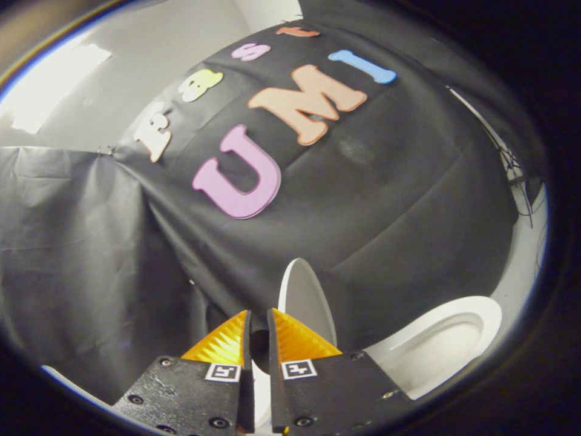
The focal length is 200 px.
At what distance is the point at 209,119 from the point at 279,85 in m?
0.301

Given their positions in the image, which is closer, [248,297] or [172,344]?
[172,344]

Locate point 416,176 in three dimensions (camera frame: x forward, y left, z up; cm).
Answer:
(46.3, -37.0, 13.6)

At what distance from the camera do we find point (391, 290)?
0.480 metres

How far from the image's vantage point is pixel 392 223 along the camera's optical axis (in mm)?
482

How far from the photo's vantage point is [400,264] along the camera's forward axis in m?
0.475

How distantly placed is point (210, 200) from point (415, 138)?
0.706 meters

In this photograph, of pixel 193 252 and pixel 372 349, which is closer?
pixel 372 349

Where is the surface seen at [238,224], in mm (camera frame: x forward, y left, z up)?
(578, 158, -24)

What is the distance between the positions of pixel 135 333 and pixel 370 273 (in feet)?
2.080

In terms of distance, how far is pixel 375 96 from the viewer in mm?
464

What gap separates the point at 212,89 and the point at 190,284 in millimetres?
890

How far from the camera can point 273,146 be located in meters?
0.546

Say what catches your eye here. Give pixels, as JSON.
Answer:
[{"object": "bright ceiling light", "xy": [52, 85]}, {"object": "white toilet lid", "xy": [305, 296]}]

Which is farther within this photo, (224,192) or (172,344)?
(224,192)

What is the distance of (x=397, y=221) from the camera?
0.479m

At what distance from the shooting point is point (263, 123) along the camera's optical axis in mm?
552

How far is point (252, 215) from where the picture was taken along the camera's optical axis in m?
0.568
